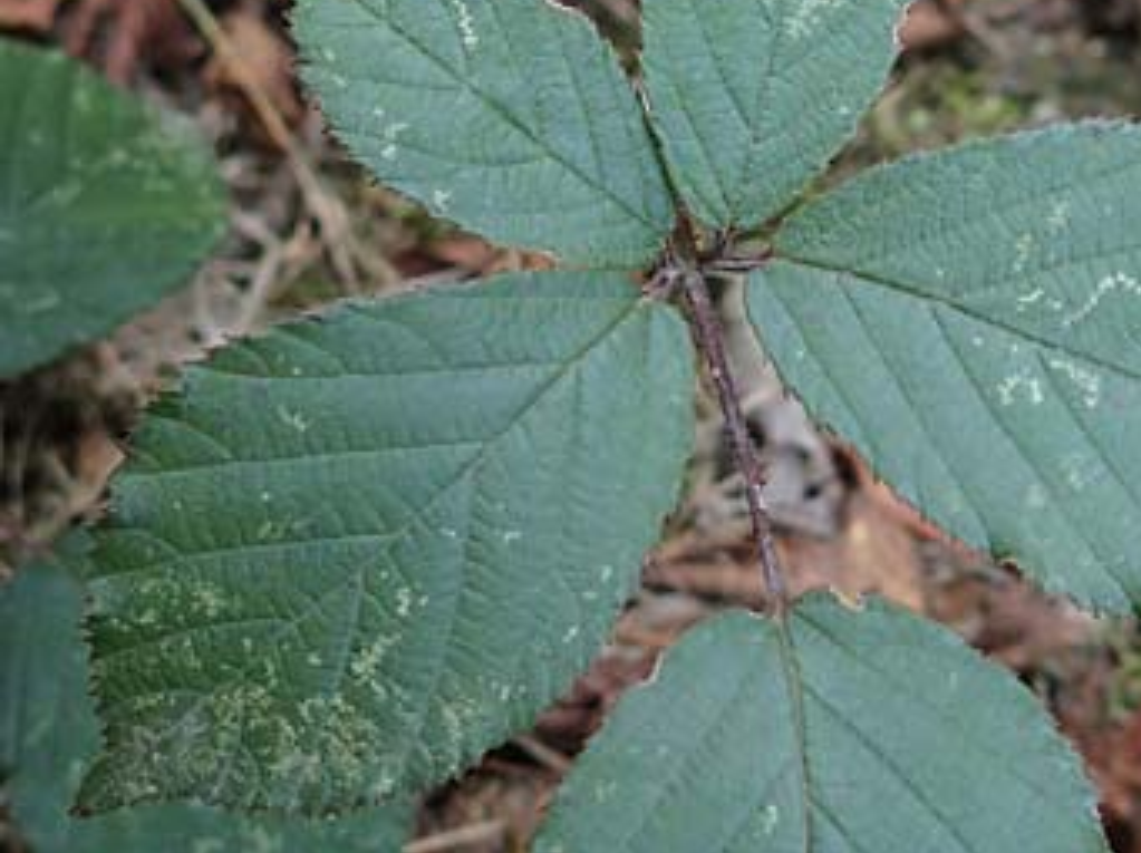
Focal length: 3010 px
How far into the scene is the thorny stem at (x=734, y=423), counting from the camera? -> 27.6 cm
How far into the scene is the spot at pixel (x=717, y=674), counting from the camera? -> 27.3 cm
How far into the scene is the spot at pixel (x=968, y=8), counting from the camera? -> 45.3 cm
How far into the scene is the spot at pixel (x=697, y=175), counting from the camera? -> 27.7 cm
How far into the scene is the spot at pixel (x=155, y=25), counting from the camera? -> 41.8 cm
